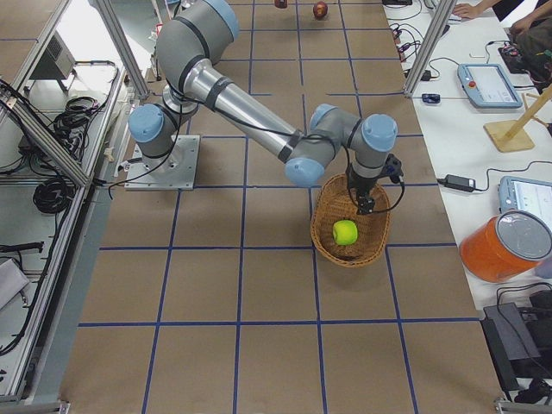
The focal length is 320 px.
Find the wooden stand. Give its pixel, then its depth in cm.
(514, 134), 136.3 cm
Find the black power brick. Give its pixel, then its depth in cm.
(454, 182), 125.2 cm
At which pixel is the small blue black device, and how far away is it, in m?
(426, 97), 1.496 m
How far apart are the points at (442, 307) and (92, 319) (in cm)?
105.6
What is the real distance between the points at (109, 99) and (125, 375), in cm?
207.4
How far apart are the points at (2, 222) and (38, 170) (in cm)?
37.1
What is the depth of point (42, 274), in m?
1.693
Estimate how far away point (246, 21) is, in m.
1.705
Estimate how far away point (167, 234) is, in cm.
109.0
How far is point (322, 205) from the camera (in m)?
1.093
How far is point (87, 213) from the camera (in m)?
2.054
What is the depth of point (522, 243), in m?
0.922
